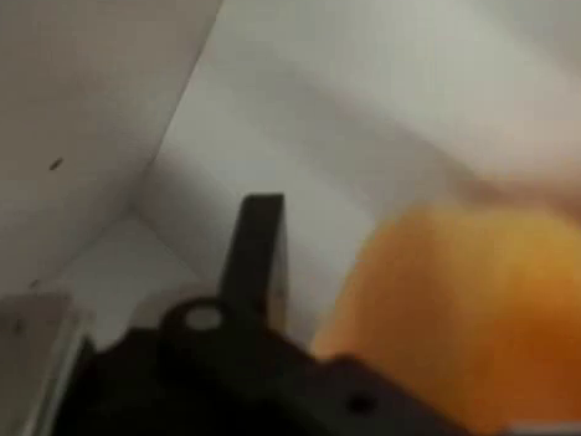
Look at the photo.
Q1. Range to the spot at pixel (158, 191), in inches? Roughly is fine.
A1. Looks like 15 in.

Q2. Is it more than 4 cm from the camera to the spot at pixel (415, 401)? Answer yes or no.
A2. yes

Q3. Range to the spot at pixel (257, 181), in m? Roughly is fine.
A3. Around 0.30 m.

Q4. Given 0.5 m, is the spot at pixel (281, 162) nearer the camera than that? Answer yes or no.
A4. yes

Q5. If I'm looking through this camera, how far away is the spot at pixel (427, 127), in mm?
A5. 217 mm, roughly.

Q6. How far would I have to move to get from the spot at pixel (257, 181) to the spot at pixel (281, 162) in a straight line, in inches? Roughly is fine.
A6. Straight line: 1 in.

